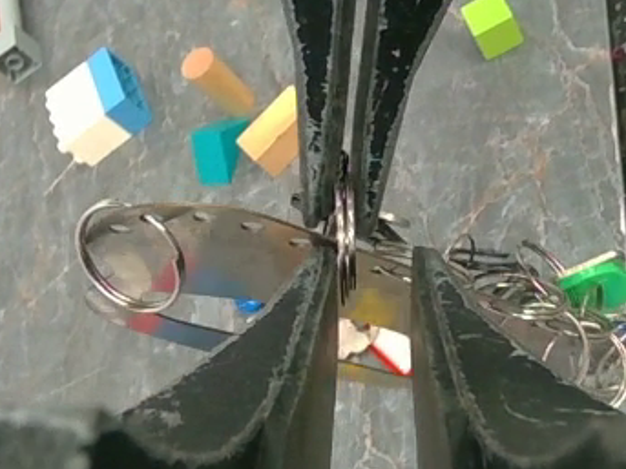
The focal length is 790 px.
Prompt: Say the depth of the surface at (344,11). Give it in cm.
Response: Roughly 11.6 cm

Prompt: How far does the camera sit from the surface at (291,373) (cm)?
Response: Roughly 9.2 cm

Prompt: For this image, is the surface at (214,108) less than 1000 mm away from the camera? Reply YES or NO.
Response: YES

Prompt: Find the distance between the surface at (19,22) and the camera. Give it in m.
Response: Roughly 0.692 m

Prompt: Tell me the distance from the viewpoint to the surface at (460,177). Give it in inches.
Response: Roughly 17.0 in

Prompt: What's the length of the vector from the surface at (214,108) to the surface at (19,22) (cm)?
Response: Roughly 25.3 cm

